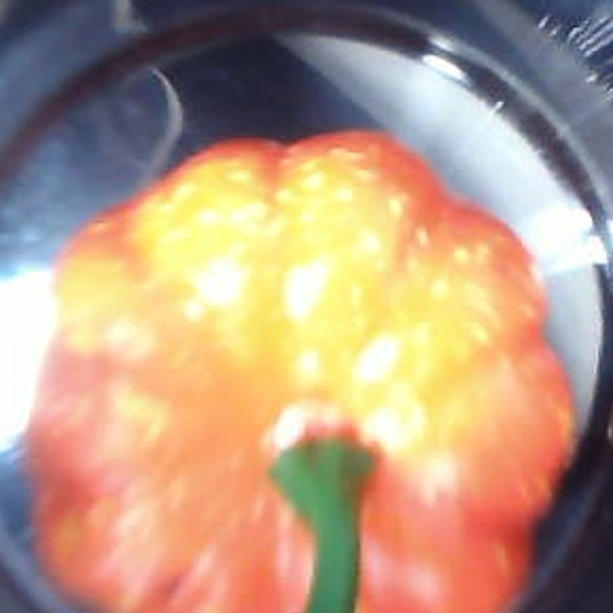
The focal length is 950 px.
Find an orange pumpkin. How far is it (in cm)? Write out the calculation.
Position in the image: (287, 295)
Edges: (30, 428), (568, 397)
Span in pixels = sqrt((568 - 30)**2 + (428 - 397)**2) = 539 px
Physical span ~ 6.9 cm
Distance from the camera = focal length * physical span / span in pixels = 950 * 6.9 / 539 = 12.2 cm
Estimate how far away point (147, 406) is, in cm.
11.6
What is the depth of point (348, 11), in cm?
18.8
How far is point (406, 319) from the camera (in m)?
0.12
